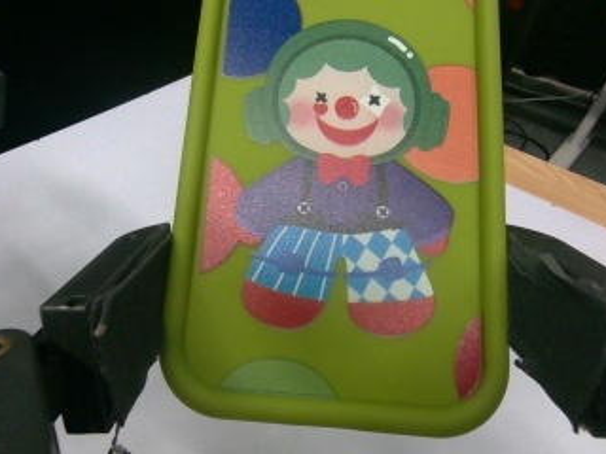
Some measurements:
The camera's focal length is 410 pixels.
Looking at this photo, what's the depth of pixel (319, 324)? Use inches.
3.2 in
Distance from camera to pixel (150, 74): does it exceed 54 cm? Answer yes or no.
yes
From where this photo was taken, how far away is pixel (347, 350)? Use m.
0.081 m
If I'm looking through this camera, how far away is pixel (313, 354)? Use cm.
8.2 cm
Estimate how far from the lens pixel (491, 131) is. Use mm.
86 mm
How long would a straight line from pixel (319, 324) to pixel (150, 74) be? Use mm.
1328 mm
